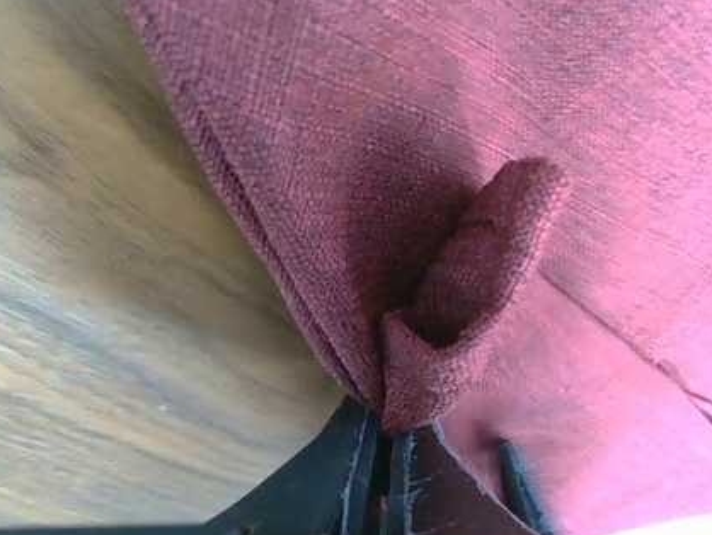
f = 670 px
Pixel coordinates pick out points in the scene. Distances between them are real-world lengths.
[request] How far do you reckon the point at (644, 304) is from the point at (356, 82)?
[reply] roughly 10.2 cm
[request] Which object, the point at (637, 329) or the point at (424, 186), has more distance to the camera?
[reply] the point at (637, 329)
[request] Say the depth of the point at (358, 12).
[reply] roughly 9.7 cm
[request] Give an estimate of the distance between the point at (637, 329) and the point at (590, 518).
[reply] roughly 10.4 cm
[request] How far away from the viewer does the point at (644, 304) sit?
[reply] roughly 16.3 cm
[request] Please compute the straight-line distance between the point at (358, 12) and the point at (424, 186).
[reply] roughly 3.4 cm
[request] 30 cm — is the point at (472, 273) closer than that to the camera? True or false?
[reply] true
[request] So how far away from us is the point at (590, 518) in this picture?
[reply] roughly 23.8 cm
